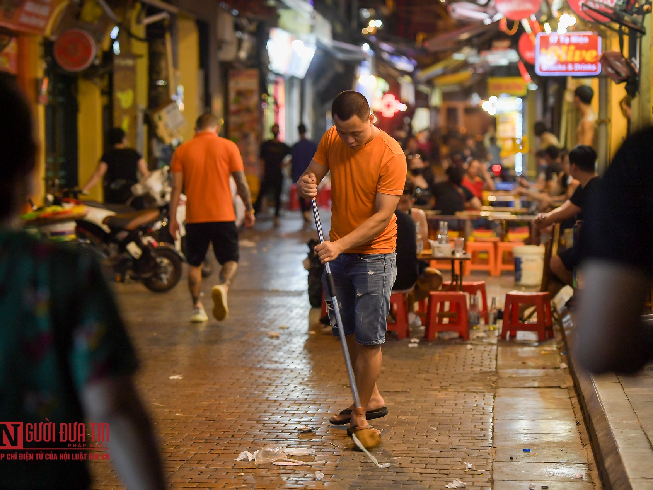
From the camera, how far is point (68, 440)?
1.98 m

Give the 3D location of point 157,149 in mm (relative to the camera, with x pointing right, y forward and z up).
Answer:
(-3291, 16576, 1856)

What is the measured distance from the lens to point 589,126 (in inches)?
498

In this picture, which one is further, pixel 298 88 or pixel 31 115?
pixel 298 88

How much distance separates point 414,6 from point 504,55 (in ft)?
77.5

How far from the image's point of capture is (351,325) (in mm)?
5649

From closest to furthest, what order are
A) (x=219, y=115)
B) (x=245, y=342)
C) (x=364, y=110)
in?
(x=364, y=110) → (x=245, y=342) → (x=219, y=115)

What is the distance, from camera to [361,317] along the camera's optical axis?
17.9ft

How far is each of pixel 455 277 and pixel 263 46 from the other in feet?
52.4

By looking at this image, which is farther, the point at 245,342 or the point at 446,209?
the point at 446,209

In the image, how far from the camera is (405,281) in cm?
854

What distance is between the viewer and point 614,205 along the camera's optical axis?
80.1 inches

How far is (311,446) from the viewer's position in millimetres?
5387

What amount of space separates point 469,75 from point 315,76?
55.8 ft

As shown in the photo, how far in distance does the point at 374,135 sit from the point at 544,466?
7.56 feet

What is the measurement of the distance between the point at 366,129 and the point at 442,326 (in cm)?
372

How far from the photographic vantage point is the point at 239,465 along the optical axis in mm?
5043

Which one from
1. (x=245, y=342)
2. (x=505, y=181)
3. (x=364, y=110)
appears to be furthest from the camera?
(x=505, y=181)

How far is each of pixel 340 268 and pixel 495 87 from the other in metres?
25.2

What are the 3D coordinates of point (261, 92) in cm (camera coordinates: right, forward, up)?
(-181, 2376, 425)

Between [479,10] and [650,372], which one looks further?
[479,10]

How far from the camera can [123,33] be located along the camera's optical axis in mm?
16341

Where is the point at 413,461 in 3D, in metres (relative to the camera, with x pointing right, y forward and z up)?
(0.52, 5.10, -1.30)
